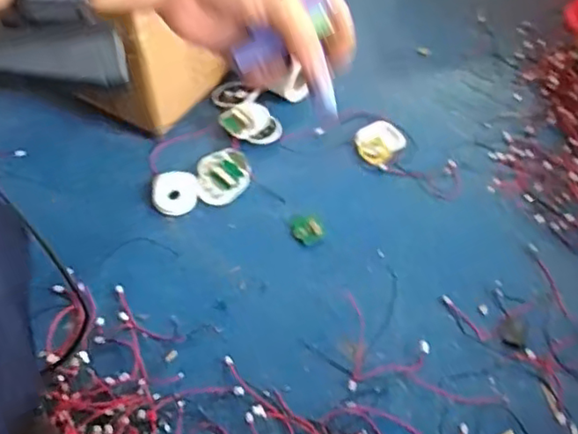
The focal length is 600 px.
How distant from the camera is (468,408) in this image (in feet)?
1.844

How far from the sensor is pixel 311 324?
61.7cm

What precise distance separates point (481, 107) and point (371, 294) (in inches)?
13.39

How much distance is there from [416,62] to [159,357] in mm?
555

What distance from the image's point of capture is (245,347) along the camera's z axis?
604 mm

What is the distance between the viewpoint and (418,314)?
620 mm

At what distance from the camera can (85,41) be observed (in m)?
0.304

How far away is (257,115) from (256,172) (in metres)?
0.086

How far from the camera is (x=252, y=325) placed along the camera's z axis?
0.619 meters

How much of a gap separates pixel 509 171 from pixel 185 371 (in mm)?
455

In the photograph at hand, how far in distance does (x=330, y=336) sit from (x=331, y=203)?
16.6cm

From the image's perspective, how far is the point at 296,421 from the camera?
55.7cm

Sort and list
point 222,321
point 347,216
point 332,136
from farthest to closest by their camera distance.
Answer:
1. point 332,136
2. point 347,216
3. point 222,321

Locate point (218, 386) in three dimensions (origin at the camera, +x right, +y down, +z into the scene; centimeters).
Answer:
(-6.7, 16.2, 57.4)

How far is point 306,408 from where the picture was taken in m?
0.568

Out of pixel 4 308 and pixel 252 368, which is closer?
pixel 4 308

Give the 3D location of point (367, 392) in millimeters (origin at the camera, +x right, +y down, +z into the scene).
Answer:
(75, 168, 574)

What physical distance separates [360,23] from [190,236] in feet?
1.406

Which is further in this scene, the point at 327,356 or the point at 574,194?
the point at 574,194

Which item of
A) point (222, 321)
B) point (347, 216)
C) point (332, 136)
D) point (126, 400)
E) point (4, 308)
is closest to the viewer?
point (4, 308)

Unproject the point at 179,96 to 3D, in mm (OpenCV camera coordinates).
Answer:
(-136, -149, 753)

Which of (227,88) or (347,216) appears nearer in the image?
(347,216)

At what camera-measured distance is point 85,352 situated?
595mm
